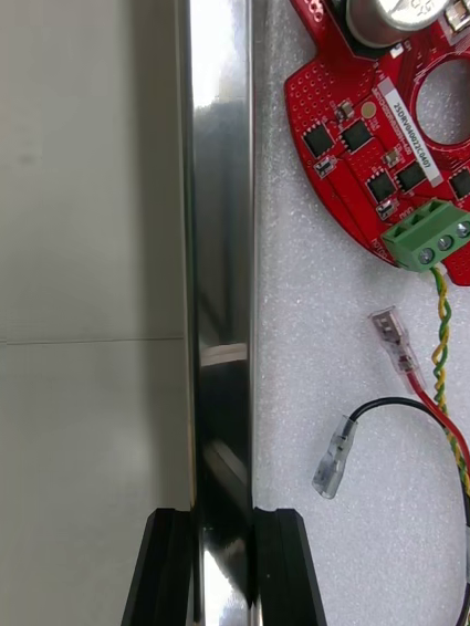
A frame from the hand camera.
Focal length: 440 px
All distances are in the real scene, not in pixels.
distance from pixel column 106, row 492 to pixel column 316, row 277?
9.1 cm
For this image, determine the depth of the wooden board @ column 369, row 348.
not in the image
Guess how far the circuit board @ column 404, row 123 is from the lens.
11.7 cm
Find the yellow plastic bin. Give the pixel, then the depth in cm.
not in view
